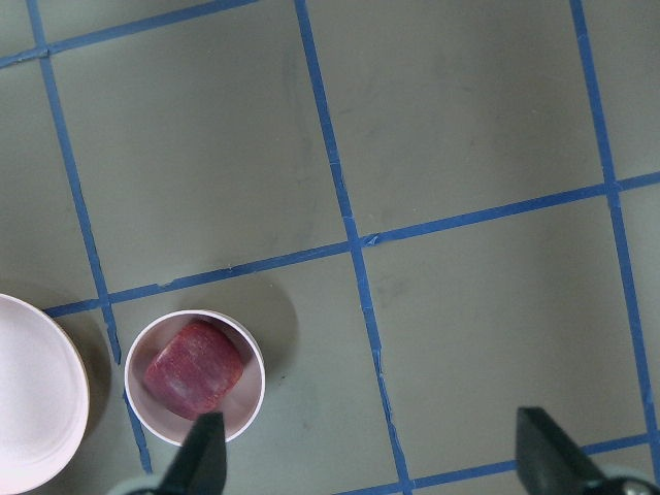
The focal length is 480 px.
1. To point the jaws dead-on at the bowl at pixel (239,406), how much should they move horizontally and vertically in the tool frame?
Aligning the claw with the bowl at pixel (239,406) in gripper coordinates takes 97mm to the left and 110mm down.
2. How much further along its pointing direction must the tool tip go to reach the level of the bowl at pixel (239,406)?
It's 255mm.
